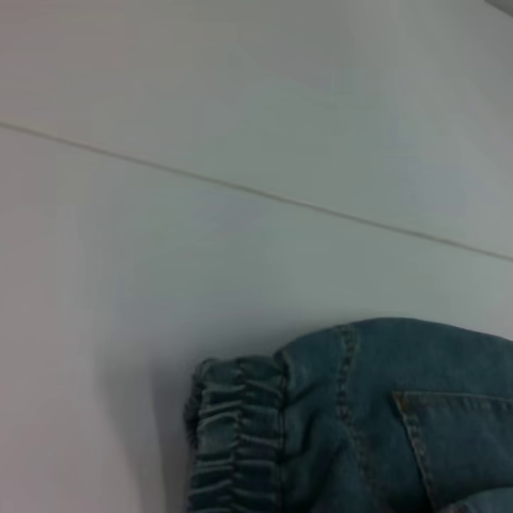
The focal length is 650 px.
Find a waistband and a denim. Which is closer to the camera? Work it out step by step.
Waistband: at (234, 421), depth ≈ 25.2 cm
Denim: at (393, 416), depth ≈ 31.9 cm
Compare the depths: 25.2 < 31.9
Closer: waistband
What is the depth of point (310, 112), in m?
0.482
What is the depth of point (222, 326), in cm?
30.6
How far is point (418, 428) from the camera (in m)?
0.324
